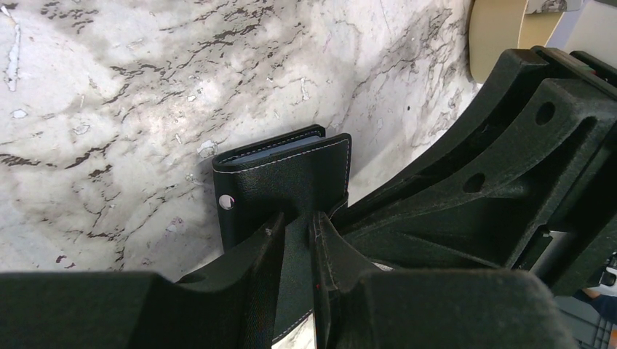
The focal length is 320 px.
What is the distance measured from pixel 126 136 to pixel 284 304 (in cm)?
11.3

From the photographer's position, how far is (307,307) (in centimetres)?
18.0

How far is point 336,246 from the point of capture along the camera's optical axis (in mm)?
98

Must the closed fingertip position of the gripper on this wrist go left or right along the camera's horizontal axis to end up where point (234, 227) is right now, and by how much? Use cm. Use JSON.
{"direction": "left", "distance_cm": 2.6}

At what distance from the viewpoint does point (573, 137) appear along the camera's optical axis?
0.321ft

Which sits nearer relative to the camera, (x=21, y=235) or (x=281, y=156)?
(x=21, y=235)

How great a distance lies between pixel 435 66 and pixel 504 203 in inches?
6.53

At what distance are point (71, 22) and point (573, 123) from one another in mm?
147

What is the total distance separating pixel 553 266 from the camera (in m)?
0.126

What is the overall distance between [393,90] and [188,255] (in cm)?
16.8

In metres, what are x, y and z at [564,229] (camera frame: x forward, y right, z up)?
(0.116, 0.094, -0.019)

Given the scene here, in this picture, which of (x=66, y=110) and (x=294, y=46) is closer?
(x=66, y=110)

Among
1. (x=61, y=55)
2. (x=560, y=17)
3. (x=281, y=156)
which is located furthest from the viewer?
(x=560, y=17)

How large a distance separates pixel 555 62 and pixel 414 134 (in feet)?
0.476

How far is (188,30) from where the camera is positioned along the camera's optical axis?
110mm

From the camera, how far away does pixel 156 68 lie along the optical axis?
0.347 feet

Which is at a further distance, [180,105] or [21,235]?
[180,105]

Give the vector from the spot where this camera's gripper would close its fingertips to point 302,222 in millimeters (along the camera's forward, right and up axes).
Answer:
(12, 3, -4)

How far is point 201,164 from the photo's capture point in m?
0.128

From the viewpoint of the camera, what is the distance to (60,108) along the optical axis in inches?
3.56

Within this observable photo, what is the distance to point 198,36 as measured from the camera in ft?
0.371

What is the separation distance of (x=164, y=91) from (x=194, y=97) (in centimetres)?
1.1

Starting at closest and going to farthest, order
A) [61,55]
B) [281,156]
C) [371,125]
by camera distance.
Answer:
[61,55], [281,156], [371,125]

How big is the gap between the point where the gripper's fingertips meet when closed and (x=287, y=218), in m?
0.006

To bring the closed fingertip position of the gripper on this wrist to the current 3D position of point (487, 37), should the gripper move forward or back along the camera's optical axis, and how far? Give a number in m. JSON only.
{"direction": "forward", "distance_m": 0.120}

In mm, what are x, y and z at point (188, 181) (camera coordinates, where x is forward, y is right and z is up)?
(127, -49, -1)

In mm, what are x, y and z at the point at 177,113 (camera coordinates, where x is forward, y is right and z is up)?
(116, -49, 24)
